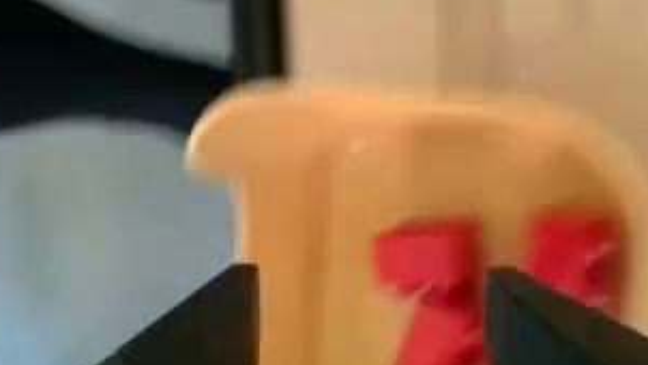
Input: What does the red block near 428,250 measure across (cm)?
Output: 2.5
Input: From this vantage point, how far off is the red block near 428,250 (cm)?
Output: 23.9
Input: how big is the red block near 428,250 lengthwise
[cm]
Output: 3.6
